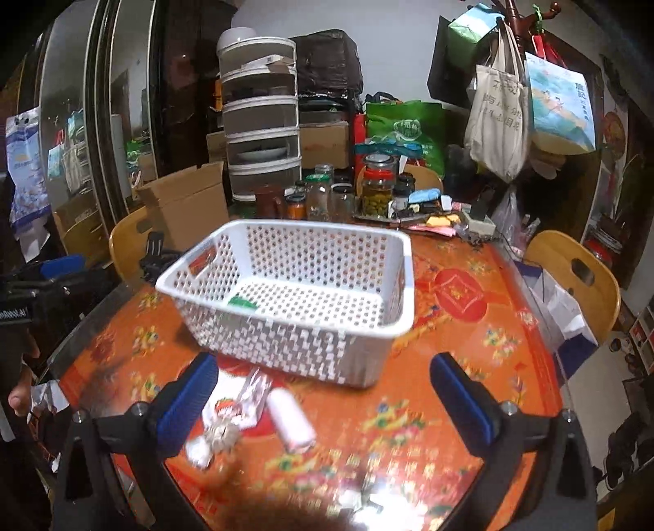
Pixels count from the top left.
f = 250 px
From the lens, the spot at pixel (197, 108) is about 98.3 cm away.
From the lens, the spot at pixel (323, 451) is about 22.8 cm away.
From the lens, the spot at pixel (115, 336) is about 35.2 cm away.
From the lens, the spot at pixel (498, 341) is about 33.2 cm away.
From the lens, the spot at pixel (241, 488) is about 18.7 cm away.
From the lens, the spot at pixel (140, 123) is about 117.6 cm away.
